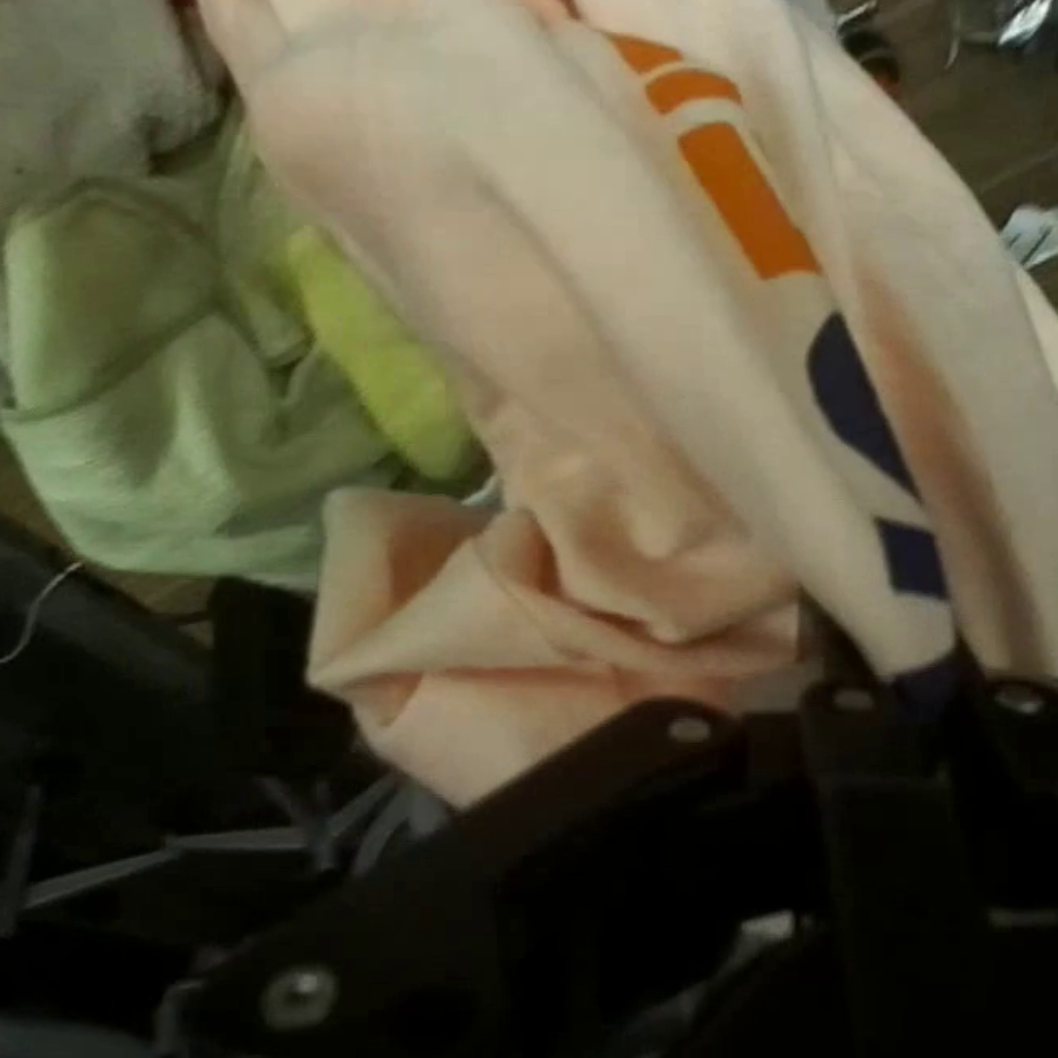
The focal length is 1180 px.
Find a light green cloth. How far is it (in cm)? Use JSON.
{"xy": [190, 428], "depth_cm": 39.4}
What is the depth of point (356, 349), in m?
0.429
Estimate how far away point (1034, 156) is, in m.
0.877
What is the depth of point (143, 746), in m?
2.396
